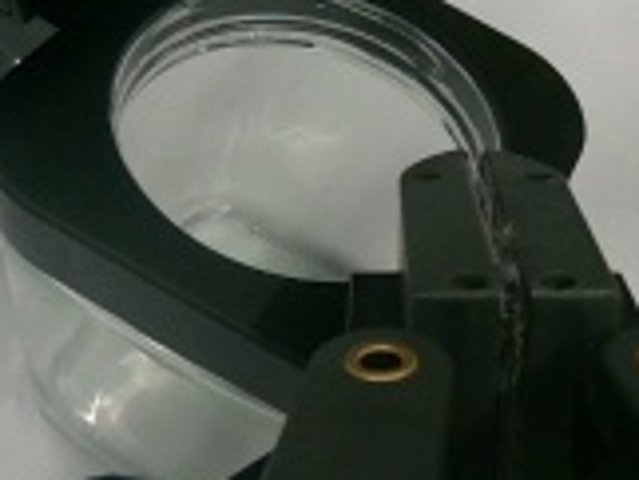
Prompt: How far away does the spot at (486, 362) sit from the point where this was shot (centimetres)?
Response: 7.8

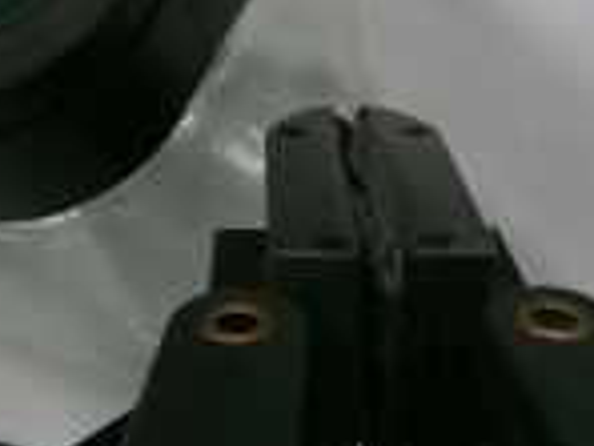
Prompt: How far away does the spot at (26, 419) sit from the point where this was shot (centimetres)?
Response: 14.5

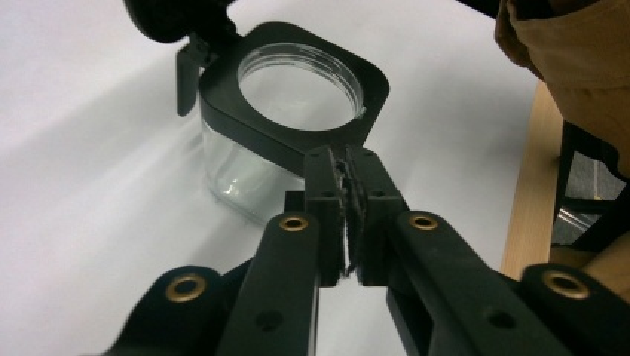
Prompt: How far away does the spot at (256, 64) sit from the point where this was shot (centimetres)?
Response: 15.0

